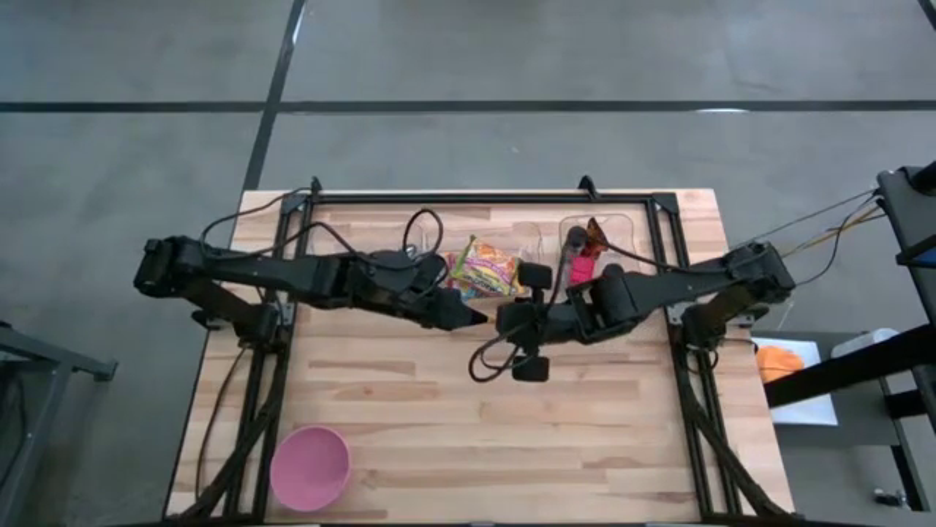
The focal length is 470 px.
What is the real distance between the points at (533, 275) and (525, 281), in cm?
1.5
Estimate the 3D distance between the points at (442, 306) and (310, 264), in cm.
20.0
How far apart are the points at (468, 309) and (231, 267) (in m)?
0.34
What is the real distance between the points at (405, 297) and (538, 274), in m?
0.21
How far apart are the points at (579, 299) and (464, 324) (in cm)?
18.7
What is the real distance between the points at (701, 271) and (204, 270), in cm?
67.4
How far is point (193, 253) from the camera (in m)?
0.64
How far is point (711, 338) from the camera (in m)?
0.89
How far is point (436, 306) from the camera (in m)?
0.67
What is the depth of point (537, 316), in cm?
60.7
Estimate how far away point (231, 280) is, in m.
0.67
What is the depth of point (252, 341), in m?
0.90
